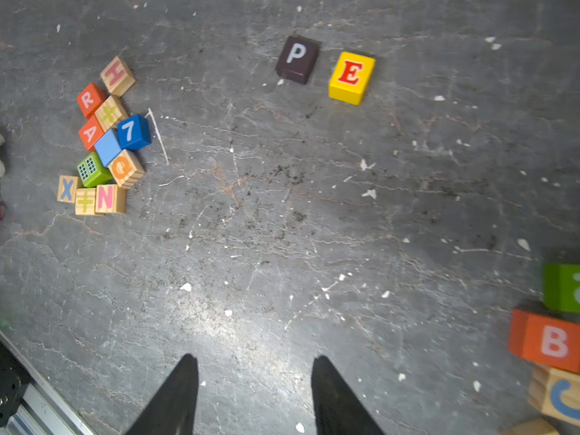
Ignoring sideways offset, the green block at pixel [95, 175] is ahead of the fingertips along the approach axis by 0.211 metres.
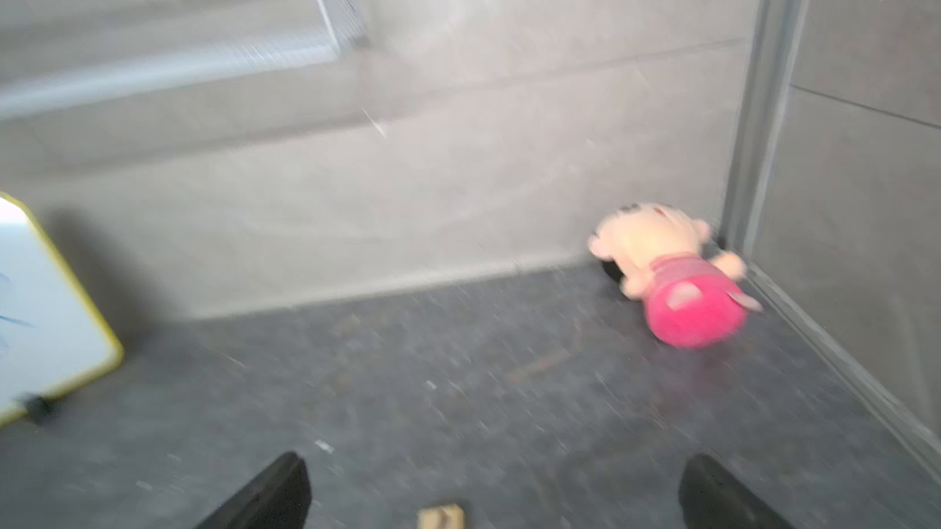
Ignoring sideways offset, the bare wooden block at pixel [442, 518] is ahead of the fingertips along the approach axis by 0.107 metres.
